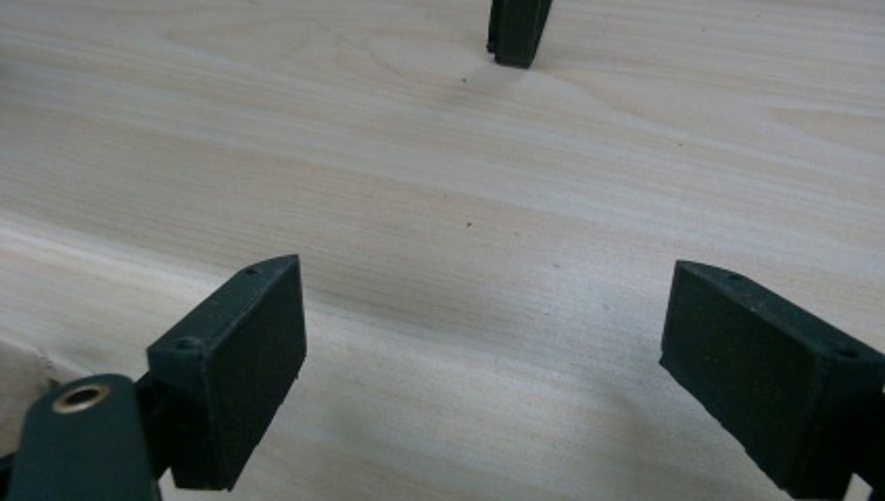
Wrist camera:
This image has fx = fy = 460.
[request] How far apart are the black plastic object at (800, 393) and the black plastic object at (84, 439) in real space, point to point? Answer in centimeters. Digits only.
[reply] 10.4
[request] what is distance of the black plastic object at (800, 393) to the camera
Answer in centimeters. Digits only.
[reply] 7.2
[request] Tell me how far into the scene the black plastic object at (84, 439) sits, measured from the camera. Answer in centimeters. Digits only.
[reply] 5.8
